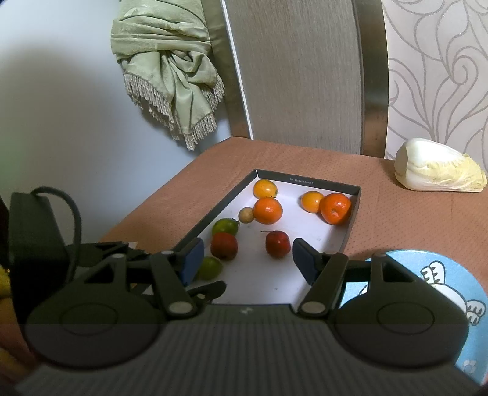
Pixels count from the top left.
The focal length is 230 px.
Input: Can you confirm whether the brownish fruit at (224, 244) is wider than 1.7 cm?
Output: yes
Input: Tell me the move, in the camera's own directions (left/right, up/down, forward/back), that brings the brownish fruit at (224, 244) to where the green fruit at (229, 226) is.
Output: right 0.3 cm, then up 1.6 cm, then forward 3.4 cm
